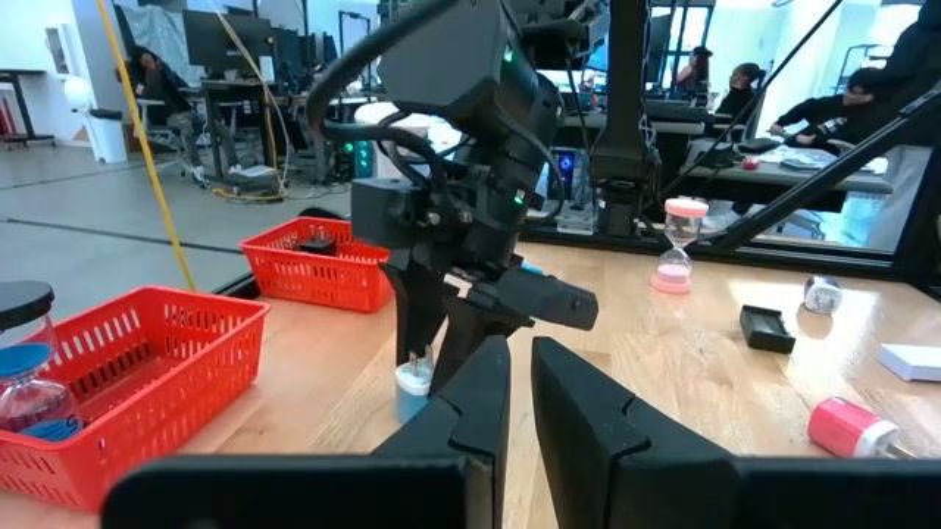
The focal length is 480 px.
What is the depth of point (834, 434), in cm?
29.3
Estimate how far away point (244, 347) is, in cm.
31.7
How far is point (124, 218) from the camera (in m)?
3.386
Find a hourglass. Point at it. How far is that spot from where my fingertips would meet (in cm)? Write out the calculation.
Where the fingertips would meet: at (518, 352), depth: about 11.0 cm
Hourglass: at (671, 279), depth: about 52.5 cm
Ahead = object depth - fingertip depth = 52.5 - 11.0 = 41.5 cm
Right of the fingertips: about 20.7 cm
Down from the fingertips: about -0.8 cm
Straight-line distance = sqrt(ahead^2 + right^2 + down^2) = sqrt(41.5^2 + 20.7^2 + (-0.8)^2) = 46.4 cm
